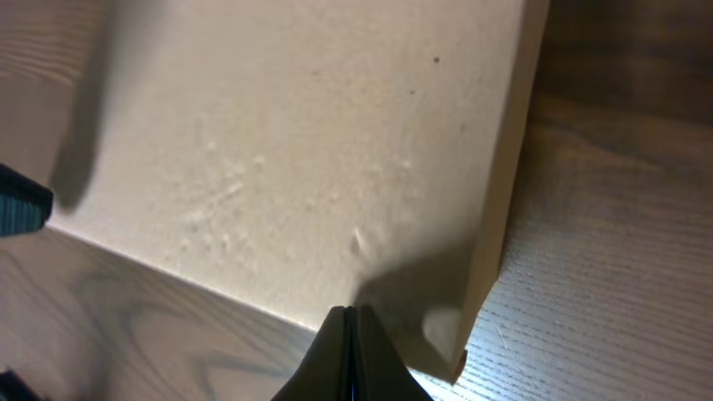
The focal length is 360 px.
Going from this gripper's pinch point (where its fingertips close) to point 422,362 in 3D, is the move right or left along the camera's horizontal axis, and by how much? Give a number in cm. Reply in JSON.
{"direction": "right", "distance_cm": 1.9}

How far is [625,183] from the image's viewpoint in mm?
166

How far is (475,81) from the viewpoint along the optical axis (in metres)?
0.097

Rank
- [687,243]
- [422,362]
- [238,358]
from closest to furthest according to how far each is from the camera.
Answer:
[422,362], [687,243], [238,358]

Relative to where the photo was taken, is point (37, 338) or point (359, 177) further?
point (37, 338)

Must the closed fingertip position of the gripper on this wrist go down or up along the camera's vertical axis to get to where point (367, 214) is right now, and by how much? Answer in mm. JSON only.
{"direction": "up", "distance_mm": 30}

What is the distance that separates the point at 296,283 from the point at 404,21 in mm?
86

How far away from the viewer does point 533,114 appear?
0.183 meters

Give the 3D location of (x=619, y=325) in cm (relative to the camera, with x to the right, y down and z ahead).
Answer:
(12.5, 5.9, 16.8)

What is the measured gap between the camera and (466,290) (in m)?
0.092

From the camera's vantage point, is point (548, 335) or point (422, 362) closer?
point (422, 362)

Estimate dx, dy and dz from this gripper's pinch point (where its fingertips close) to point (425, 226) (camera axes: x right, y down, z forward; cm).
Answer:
(2.0, -2.7, 0.3)

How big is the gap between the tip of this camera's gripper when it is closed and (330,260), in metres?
0.022

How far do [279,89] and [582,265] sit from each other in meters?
0.161

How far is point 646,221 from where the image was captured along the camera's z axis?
0.532 feet

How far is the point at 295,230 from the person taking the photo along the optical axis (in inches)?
4.56

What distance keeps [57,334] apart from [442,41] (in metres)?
0.523

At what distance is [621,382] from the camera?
6.60 inches

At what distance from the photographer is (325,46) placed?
0.120 meters

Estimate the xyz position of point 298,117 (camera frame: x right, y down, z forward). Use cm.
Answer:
(-1.9, -2.7, 12.2)

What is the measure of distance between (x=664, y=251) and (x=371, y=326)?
15.7 centimetres

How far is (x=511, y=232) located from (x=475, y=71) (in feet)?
0.380

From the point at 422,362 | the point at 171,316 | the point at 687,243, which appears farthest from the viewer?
the point at 171,316

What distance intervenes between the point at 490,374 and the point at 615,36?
18.0cm

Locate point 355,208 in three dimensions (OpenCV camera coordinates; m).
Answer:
(0.001, 0.003, 0.107)

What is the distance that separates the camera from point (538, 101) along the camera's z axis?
182 mm

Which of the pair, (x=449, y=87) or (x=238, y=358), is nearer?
(x=449, y=87)
